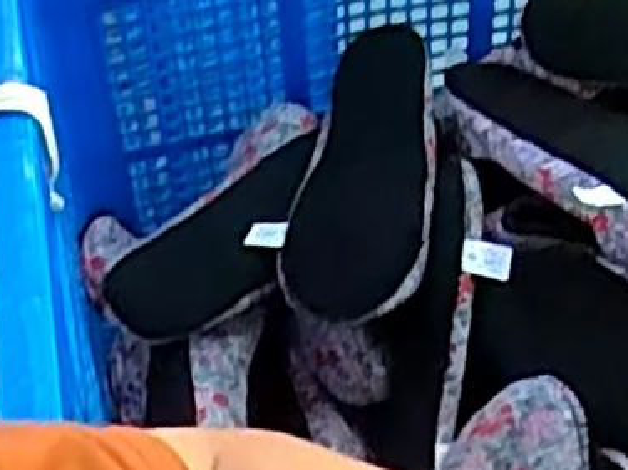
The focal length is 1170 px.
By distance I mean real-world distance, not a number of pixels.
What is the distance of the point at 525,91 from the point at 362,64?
121 millimetres

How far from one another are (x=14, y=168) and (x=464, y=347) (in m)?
0.30

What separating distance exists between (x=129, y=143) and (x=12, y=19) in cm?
15.0

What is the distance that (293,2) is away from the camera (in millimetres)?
917

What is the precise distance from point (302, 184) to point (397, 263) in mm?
97

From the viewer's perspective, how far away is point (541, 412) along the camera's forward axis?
0.67 meters

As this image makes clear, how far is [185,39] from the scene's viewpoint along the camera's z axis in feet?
2.99

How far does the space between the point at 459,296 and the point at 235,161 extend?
25.7 cm

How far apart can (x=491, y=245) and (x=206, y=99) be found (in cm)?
31.8

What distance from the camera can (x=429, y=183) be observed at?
781 mm

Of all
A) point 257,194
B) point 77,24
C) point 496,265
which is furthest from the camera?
point 77,24

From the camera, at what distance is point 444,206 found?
765mm

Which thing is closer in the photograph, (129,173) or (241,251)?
(241,251)

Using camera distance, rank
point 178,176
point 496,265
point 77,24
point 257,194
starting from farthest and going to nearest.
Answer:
point 178,176 → point 77,24 → point 257,194 → point 496,265

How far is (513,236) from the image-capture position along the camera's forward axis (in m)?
0.74

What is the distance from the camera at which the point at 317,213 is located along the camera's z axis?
0.80 meters

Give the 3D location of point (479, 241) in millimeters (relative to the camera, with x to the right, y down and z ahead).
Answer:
(103, 4, 729)

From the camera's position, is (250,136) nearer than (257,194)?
No

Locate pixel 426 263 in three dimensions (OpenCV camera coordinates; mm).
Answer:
(71, 18, 742)

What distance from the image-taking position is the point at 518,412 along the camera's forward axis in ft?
2.22

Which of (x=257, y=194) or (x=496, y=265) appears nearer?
(x=496, y=265)

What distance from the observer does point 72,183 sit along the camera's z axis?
3.123 ft

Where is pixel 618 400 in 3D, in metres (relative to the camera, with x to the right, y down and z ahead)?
(0.190, 0.104, 0.731)
